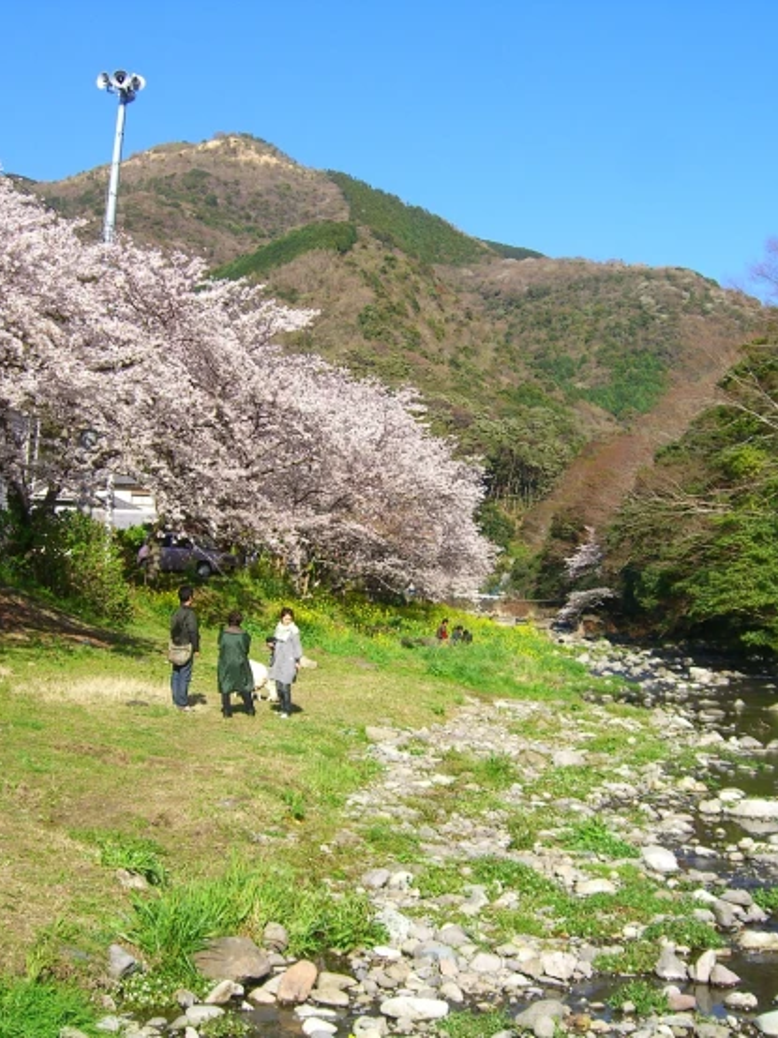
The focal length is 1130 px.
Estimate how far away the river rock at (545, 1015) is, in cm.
668.4
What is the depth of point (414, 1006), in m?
6.660
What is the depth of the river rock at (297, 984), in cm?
677.0
